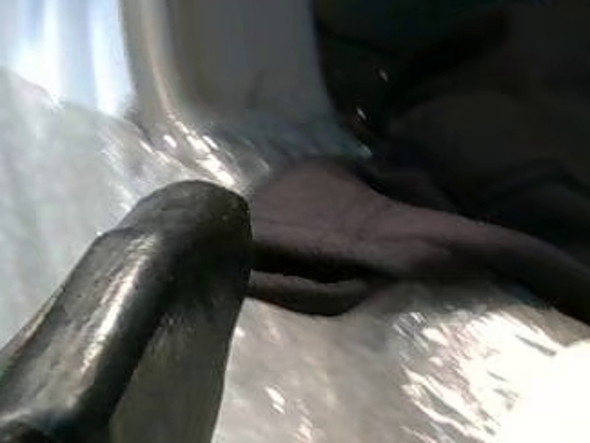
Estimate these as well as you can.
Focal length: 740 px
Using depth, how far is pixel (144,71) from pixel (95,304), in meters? 0.155m
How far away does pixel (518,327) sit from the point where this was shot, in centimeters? 13.0cm
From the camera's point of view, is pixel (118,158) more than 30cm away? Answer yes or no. no
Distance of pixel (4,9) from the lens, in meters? 0.219m
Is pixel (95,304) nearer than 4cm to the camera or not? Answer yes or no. no
